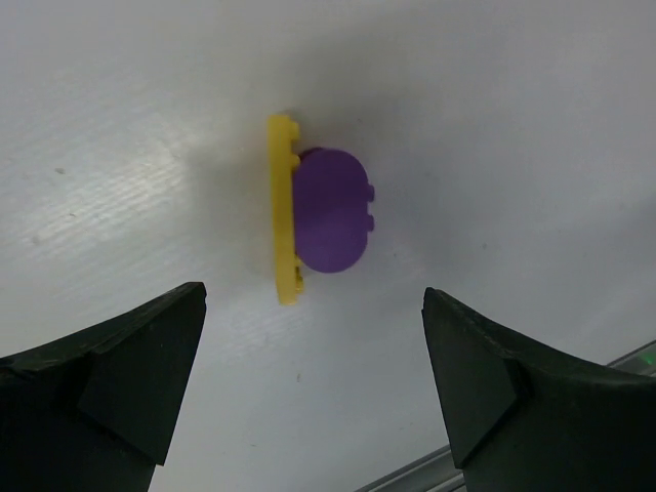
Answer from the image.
narrower than 80mm, the purple round-sided lego at (333, 192)?
Options: Yes | No
Yes
Camera-to-yellow plate lego at (283, 130) range?
Options: 186mm | 264mm | 376mm | 131mm
186mm
longest dimension the purple round-sided lego at (333, 192)
Options: 35mm | 61mm
61mm
What's the straight distance from the yellow plate lego at (283, 130) over to the purple round-sided lego at (333, 192)?
Options: 62mm | 37mm | 103mm
37mm
